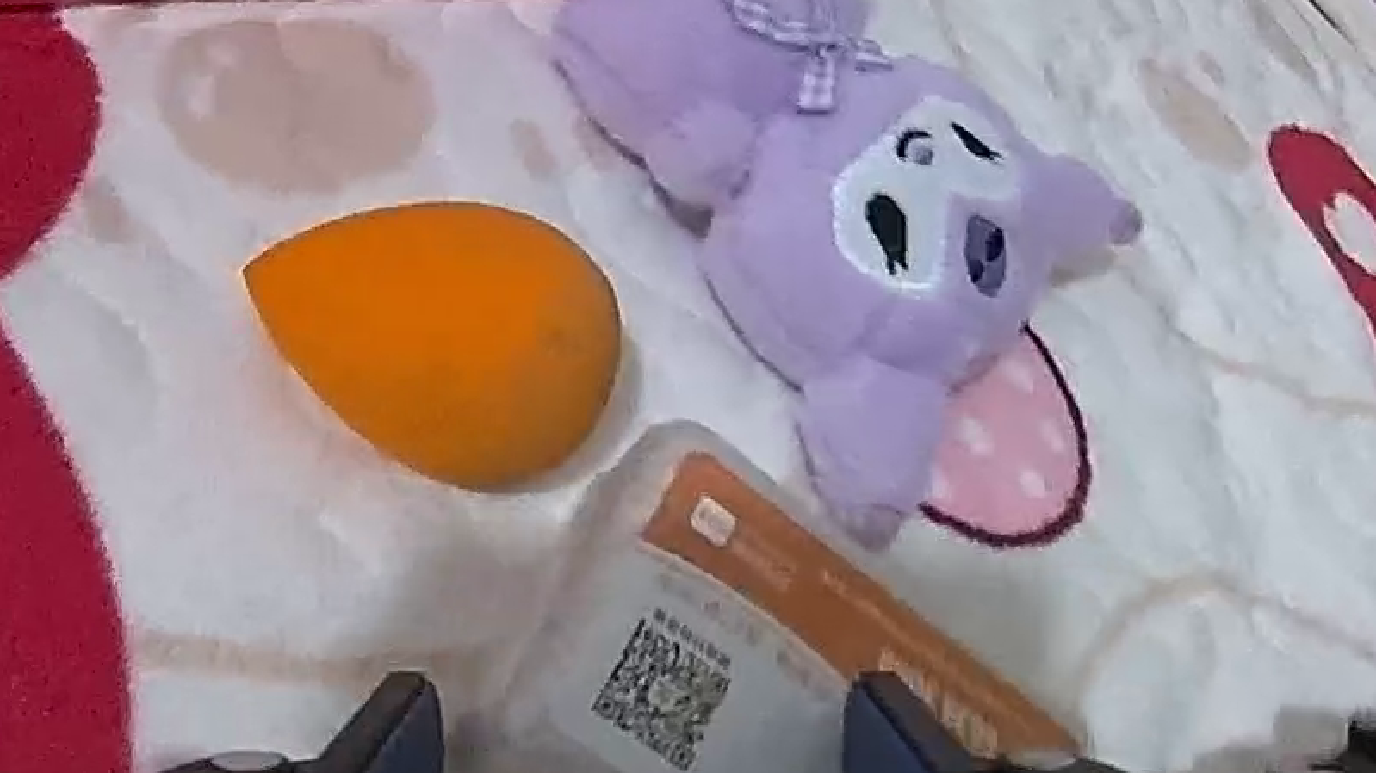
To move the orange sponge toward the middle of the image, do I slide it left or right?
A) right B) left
A

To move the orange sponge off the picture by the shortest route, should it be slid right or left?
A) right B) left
B

